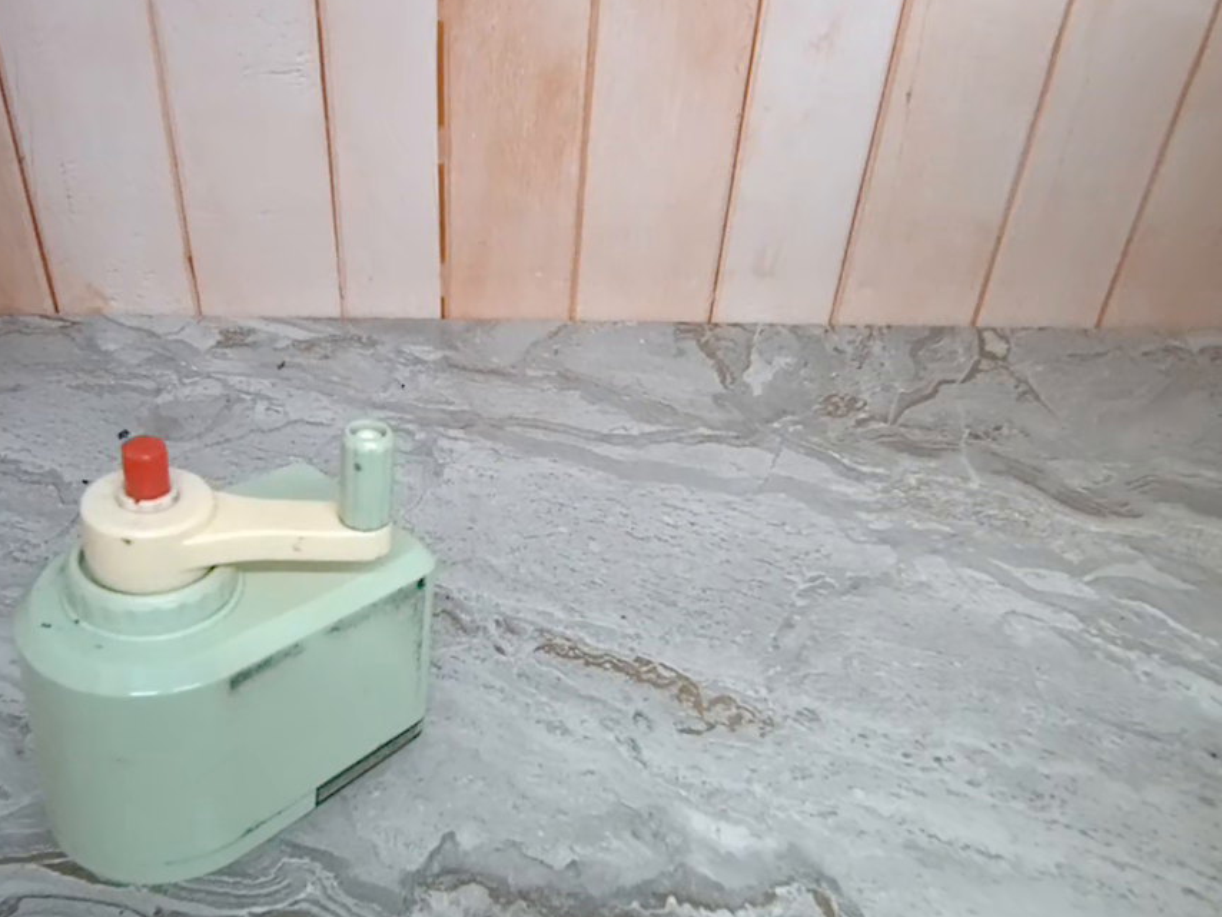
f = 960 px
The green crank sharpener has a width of 8.7 cm.
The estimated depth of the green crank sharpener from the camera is 19.4 cm.
